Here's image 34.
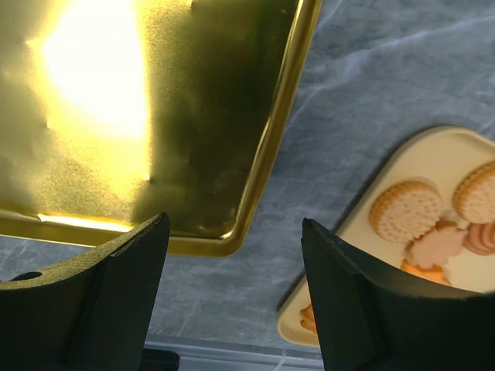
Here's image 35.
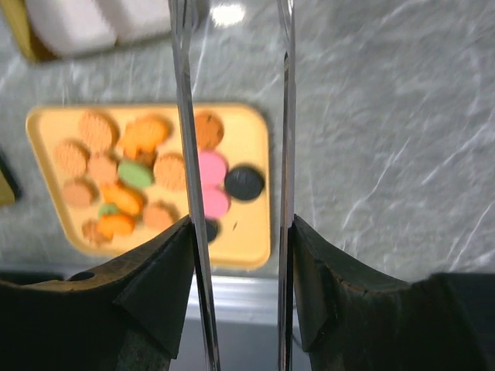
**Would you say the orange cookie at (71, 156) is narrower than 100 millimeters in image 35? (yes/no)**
Yes

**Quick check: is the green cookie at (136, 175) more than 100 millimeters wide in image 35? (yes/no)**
No

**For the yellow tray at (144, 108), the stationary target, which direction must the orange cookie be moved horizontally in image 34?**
Left

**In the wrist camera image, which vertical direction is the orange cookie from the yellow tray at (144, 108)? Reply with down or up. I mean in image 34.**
Down

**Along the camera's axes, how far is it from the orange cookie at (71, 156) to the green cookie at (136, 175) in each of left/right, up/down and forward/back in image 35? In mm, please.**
87 millimeters right, 25 millimeters down, 7 millimeters back

